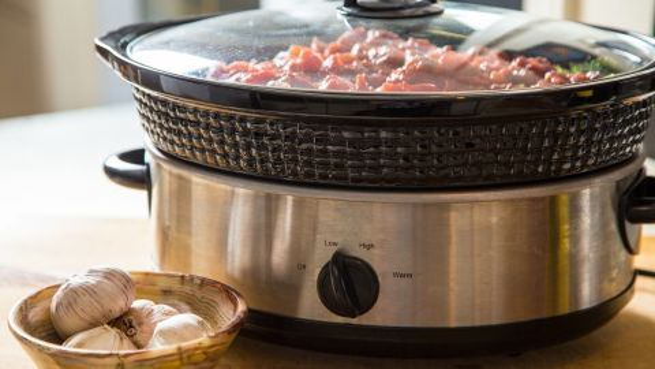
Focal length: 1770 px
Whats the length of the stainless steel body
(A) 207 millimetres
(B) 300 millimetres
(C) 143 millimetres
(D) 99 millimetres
B
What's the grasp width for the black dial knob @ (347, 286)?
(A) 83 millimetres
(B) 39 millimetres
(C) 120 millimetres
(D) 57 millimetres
B
